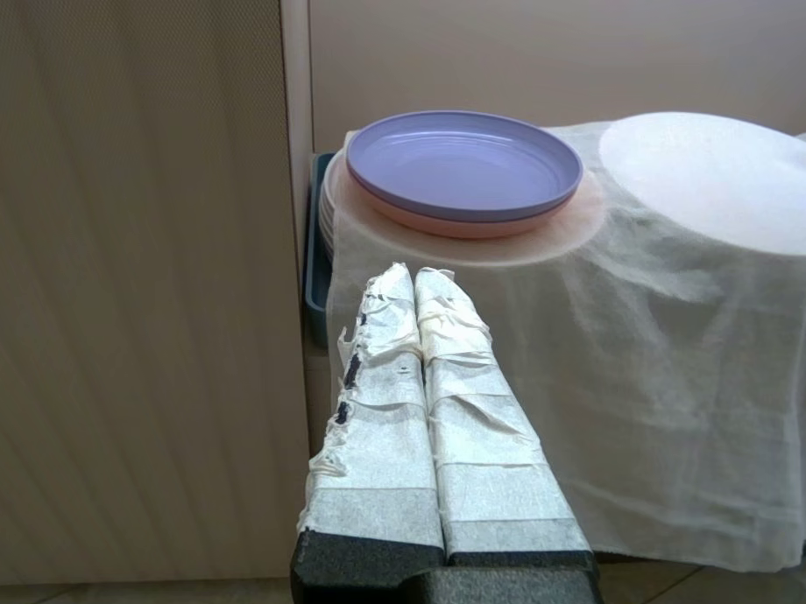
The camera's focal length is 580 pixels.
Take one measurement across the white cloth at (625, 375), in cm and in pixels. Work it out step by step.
Actual span ≈ 42.6 cm
Endpoints: (625, 120), (625, 552)
Span in pixels = 552 − 120 = 432 px
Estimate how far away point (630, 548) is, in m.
0.487
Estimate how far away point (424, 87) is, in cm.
68.7
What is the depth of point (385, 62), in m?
0.669
